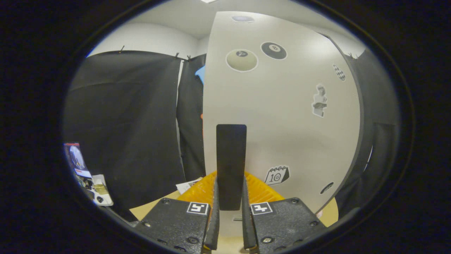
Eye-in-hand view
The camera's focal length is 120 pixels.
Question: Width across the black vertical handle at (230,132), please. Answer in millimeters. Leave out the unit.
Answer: 31

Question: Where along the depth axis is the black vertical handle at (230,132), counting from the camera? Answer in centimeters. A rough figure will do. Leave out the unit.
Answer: 12

